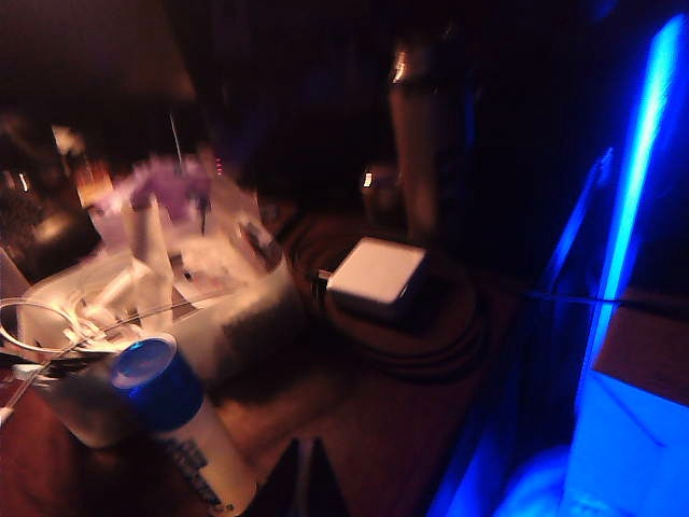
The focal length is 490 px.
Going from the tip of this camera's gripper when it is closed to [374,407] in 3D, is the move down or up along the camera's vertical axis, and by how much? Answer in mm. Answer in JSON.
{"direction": "down", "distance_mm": 84}

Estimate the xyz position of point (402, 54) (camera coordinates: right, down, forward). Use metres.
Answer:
(0.045, -0.178, 0.432)

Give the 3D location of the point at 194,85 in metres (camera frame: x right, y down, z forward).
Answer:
(-0.217, -0.238, 0.683)

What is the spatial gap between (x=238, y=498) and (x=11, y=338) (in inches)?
8.36

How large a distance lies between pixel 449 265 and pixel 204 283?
0.803 feet

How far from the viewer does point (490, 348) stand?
41.9 cm

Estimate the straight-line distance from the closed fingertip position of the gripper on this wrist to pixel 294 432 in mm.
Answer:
312

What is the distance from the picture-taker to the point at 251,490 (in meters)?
0.348

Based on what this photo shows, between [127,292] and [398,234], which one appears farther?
[398,234]

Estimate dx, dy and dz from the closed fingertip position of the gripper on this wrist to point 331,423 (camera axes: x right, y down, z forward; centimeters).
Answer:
(-0.7, 9.5, 29.3)

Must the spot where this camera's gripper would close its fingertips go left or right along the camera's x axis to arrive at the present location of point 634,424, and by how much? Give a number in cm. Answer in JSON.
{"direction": "right", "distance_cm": 21.4}

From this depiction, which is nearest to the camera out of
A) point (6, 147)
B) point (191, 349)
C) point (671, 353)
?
point (671, 353)

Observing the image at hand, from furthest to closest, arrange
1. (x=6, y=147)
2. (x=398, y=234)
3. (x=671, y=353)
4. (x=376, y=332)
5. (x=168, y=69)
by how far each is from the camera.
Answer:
(x=6, y=147) > (x=168, y=69) > (x=398, y=234) > (x=376, y=332) > (x=671, y=353)

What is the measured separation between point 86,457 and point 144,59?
1.754 feet

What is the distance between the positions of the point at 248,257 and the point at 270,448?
0.169 metres

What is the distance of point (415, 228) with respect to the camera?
1.751 ft

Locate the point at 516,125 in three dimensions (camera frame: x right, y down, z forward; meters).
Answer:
(0.194, -0.154, 0.577)

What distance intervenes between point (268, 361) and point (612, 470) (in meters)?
0.302

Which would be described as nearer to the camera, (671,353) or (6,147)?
(671,353)

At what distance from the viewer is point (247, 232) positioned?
1.485 ft

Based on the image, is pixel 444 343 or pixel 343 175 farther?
pixel 343 175

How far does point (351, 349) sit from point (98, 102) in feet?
2.133

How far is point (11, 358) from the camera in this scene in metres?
0.372

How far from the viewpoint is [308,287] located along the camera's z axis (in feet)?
1.718

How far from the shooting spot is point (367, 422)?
1.260 feet

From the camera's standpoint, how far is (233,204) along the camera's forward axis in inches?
18.38

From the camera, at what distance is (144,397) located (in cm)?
25.8
